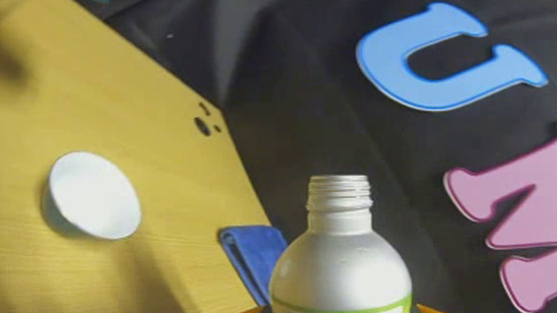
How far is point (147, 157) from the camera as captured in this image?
388mm

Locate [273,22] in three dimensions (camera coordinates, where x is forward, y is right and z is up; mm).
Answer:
(661, -26, 348)

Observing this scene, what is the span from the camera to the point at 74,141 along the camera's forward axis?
282mm

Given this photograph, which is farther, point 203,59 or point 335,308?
point 203,59

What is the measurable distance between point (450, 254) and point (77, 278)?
0.485m

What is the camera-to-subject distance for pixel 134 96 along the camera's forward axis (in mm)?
433

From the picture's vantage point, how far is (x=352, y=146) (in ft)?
1.745

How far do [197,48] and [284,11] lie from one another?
0.214 meters

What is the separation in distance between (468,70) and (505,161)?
0.623 ft

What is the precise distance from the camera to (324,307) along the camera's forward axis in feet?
0.324

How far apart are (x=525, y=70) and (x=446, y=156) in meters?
0.238

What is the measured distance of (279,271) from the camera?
11.6 cm

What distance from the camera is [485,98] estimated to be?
429mm

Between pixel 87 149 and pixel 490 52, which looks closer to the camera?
pixel 87 149

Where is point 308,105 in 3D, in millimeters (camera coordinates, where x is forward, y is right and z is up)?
(584, 54, 109)

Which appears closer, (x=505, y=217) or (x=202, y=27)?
(x=505, y=217)

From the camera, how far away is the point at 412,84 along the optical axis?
0.490 m
